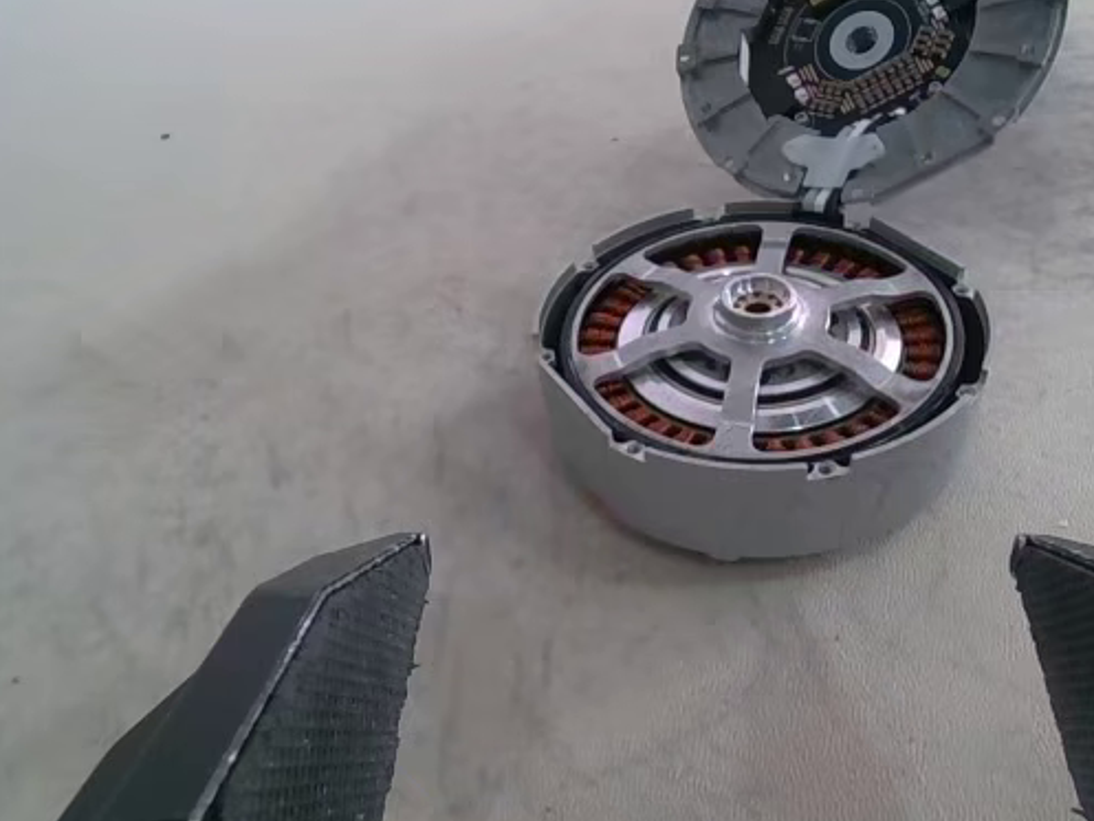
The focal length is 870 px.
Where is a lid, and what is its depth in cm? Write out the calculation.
Position in the image: (844, 78)
Edge pixels: (681, 81), (1042, 81)
Apparent size = 1042 - 681 = 361 px
True size ≈ 8.4 cm
Depth = focal length × true size / apparent size = 870 × 8.4 / 361 = 20.2 cm
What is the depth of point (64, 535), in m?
0.178
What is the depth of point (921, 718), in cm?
14.0
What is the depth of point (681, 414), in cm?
16.2
